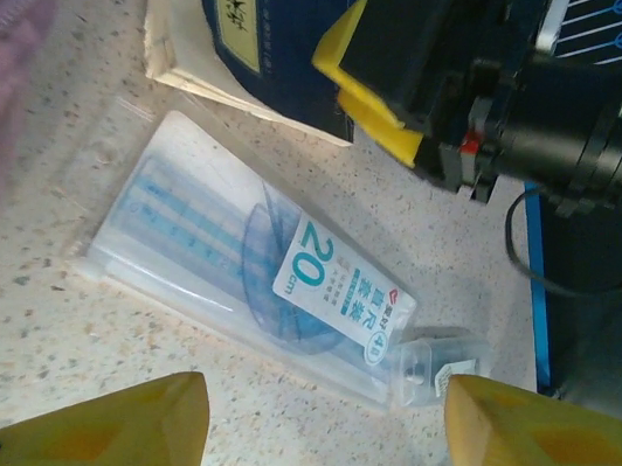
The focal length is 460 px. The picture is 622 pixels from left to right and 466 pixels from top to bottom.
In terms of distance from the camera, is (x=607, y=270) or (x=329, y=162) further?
(x=607, y=270)

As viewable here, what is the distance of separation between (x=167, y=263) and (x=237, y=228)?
40 mm

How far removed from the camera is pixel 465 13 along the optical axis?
0.603 ft

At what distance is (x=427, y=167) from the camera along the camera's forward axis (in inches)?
9.53

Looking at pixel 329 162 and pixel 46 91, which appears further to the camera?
pixel 329 162

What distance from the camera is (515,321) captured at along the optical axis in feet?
1.535

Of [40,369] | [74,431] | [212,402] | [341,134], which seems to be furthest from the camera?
[341,134]

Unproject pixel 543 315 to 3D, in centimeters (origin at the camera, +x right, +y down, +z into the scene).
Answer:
(28.5, 10.2, 55.0)

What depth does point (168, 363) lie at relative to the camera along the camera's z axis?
0.198 m

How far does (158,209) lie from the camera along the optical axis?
0.644ft

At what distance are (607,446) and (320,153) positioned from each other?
0.222 metres

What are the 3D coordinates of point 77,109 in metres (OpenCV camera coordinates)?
(-0.089, -0.047, 0.174)

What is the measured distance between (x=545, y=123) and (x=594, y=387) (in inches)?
19.03

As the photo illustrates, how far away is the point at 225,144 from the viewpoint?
0.222 meters

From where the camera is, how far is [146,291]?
0.192 m

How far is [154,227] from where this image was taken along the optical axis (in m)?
0.195

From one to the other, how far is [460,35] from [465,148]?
0.149 feet
